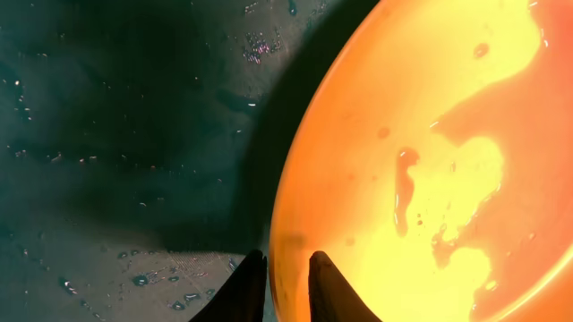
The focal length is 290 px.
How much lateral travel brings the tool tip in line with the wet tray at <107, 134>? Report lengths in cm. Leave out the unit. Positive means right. -4.8
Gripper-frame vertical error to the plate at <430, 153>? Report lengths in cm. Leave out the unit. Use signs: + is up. 2.5
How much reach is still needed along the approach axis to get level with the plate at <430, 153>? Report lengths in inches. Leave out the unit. 1.4
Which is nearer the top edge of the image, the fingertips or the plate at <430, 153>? the plate at <430, 153>
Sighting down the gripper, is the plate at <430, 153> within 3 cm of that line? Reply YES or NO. NO
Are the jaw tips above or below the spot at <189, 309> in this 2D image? above
